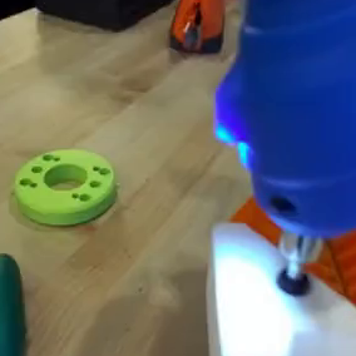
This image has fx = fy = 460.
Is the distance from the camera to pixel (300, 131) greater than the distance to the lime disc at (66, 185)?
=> no
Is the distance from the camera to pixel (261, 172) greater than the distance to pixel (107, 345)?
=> no
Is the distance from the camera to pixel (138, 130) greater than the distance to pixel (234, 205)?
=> yes
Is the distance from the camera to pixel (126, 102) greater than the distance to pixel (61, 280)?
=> yes
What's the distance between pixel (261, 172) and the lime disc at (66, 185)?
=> I'd say 0.325 meters.
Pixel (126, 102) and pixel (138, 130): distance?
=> It comes to 0.064 meters.
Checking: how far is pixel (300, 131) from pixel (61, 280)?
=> Somewhere around 0.277 meters.
